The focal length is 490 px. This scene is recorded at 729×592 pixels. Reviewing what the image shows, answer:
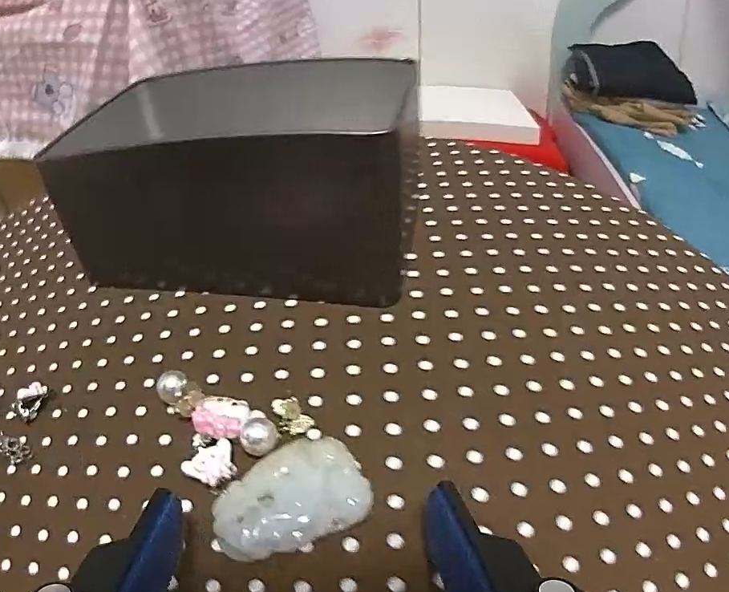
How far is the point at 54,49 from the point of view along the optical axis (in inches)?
22.60

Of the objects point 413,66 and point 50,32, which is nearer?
point 413,66

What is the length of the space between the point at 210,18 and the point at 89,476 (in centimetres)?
83.0

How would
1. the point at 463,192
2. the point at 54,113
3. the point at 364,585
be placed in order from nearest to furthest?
the point at 364,585, the point at 463,192, the point at 54,113

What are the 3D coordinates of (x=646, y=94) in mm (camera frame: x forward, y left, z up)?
(1012, -703, 521)

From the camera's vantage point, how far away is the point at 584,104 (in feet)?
3.610

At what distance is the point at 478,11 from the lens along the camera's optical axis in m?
1.186

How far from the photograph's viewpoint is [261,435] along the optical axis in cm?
13.3

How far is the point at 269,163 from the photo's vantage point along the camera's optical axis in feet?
0.489

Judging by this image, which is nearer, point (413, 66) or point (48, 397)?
point (48, 397)

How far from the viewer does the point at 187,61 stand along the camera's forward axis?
684 mm

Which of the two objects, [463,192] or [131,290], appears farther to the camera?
[463,192]

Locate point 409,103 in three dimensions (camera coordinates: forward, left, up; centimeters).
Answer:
(16.9, -1.7, 6.9)

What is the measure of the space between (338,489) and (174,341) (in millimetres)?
90

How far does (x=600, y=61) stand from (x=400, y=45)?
54.1cm

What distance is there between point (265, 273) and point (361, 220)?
0.147 feet

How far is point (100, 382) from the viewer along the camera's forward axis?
0.522ft

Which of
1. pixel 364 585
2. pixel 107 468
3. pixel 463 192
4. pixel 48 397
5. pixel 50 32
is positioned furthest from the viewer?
pixel 50 32

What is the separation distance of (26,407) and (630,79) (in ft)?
4.254

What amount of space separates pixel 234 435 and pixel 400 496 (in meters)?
0.051

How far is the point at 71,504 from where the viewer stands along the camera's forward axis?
0.122 m

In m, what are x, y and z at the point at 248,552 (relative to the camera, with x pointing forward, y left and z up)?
(0.111, 0.028, -0.064)

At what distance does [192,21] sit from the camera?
2.240 feet
